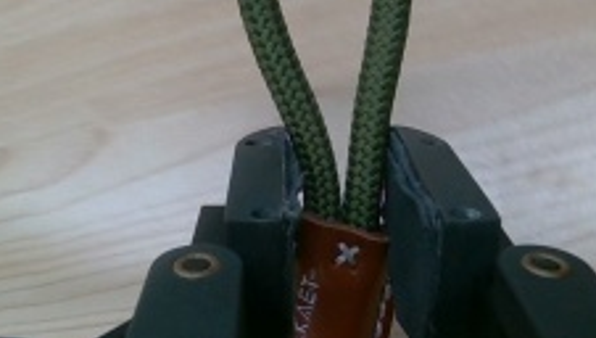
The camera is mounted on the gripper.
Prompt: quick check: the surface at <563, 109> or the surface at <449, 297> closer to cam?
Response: the surface at <449, 297>

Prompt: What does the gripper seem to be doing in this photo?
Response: It seems to be gripping a brown leather piece attached to a green braided cord.

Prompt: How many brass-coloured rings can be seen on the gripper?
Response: Two

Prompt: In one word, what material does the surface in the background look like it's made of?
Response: Wood

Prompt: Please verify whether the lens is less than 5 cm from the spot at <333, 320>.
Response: no

